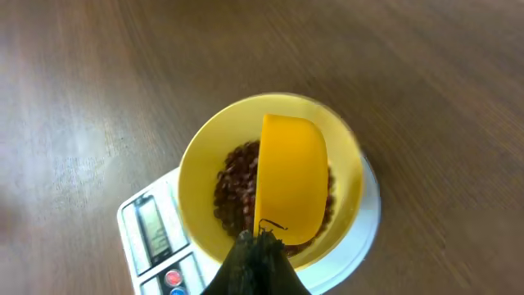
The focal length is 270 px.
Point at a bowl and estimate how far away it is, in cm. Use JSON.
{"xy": [233, 127], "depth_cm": 20.7}
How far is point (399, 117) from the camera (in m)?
0.258
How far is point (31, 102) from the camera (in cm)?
37.7
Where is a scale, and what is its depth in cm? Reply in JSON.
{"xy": [173, 270], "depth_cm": 21.8}
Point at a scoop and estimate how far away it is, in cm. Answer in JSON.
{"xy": [291, 174], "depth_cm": 12.0}
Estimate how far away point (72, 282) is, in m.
0.251
